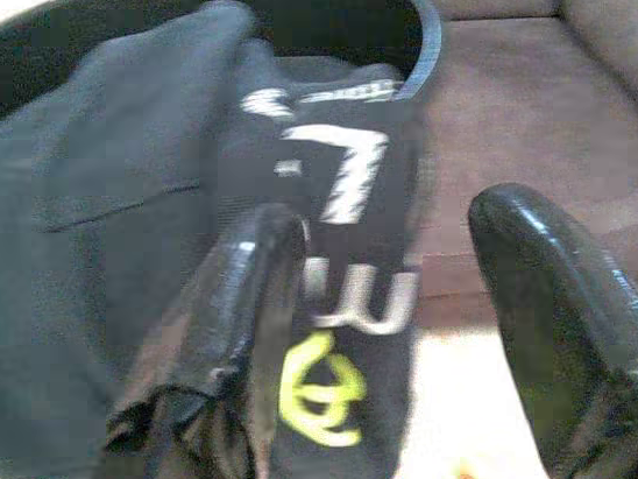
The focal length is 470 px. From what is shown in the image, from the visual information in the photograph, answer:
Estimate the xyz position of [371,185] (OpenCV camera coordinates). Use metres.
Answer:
(0.017, -0.018, 0.154)

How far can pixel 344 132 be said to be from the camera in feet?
0.552

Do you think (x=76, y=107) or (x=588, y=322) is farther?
(x=76, y=107)

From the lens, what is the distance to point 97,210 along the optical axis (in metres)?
0.148

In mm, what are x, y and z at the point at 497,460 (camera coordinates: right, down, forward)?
(296, 366, 767)

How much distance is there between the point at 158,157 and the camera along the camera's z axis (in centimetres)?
15.3

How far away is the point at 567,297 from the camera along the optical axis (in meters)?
0.064

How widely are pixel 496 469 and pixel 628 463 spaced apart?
0.822m

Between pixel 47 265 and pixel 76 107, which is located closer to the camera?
pixel 47 265

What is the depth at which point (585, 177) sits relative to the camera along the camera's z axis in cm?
61.3

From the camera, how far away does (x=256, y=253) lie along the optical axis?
74 millimetres

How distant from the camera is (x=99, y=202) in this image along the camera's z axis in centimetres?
14.9

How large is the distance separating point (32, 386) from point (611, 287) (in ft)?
0.572

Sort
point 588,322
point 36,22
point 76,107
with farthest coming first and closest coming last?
point 36,22, point 76,107, point 588,322

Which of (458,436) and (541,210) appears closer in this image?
(541,210)

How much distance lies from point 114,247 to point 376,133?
0.313 feet

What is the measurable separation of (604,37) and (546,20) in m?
0.158

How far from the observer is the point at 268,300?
0.069m

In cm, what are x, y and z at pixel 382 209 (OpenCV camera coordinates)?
(2.0, -1.0, 15.1)

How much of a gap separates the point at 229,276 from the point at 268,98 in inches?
5.63

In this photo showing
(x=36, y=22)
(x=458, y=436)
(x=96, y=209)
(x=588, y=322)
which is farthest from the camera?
(x=458, y=436)

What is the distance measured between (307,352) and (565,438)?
92 millimetres

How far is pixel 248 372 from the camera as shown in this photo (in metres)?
0.061
